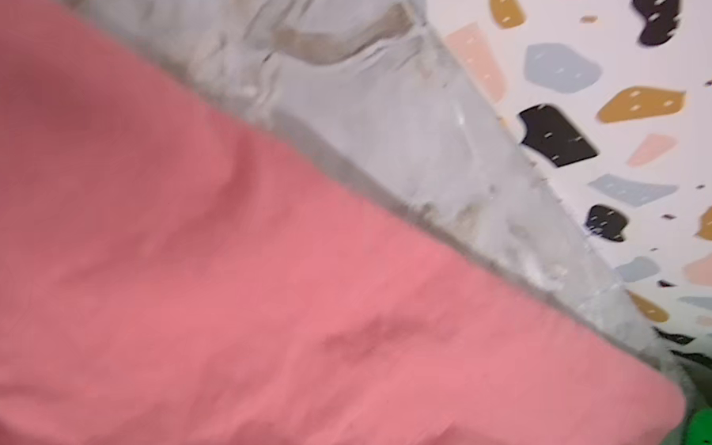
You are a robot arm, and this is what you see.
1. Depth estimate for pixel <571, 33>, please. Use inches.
The camera is 10.9 inches from pixel <571, 33>.
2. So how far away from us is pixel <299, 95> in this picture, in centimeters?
Depth: 20.3 centimeters.
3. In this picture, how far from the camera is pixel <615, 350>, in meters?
Depth: 0.398 meters.
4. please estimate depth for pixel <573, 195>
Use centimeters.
Around 39.1 centimeters.
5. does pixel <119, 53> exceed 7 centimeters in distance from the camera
yes
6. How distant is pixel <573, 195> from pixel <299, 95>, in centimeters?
About 25.3 centimeters.
